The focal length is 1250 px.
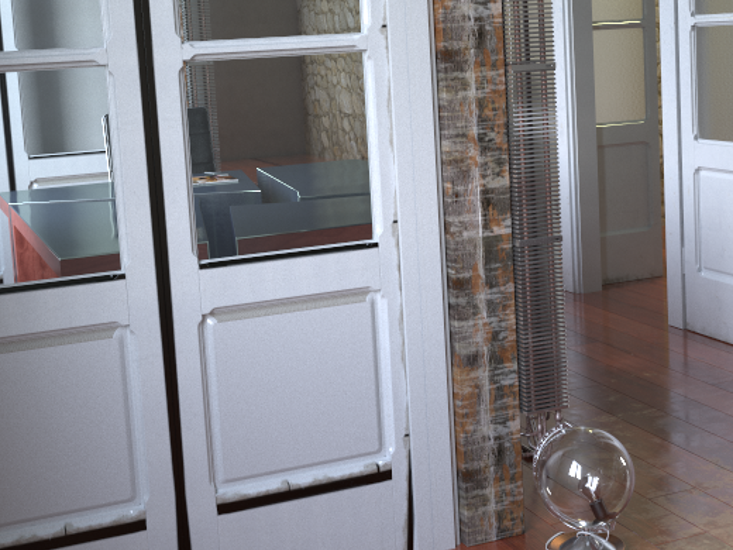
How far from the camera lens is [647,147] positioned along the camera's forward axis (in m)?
5.61

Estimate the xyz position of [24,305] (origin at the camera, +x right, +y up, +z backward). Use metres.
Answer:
(-0.67, -0.06, -2.49)

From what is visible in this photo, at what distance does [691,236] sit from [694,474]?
155 centimetres

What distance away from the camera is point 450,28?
269 centimetres

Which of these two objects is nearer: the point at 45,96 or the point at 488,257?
the point at 45,96

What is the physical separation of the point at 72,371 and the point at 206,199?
1.43 feet

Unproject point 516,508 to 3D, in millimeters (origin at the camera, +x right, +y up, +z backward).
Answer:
(351, -542, -2942)

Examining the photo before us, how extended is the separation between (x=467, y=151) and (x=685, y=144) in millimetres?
2067

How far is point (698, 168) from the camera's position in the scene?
4525 mm

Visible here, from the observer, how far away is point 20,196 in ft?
8.08

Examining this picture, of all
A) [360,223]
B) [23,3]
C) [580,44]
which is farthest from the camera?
[580,44]

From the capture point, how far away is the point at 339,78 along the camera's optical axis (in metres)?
2.66

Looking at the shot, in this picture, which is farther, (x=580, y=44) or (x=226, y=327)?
(x=580, y=44)

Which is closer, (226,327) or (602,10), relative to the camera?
(226,327)

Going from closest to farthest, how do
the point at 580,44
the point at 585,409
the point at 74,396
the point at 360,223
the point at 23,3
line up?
the point at 23,3 → the point at 74,396 → the point at 360,223 → the point at 585,409 → the point at 580,44

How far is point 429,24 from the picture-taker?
2.70m

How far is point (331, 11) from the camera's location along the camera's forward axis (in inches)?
104

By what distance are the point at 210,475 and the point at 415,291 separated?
588 mm

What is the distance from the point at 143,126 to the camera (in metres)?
2.51

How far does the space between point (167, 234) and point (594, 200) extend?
3.19m

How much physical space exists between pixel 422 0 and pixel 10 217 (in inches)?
38.1

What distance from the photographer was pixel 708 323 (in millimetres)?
4591

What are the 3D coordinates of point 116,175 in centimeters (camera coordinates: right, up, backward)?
(-50, 20, -252)
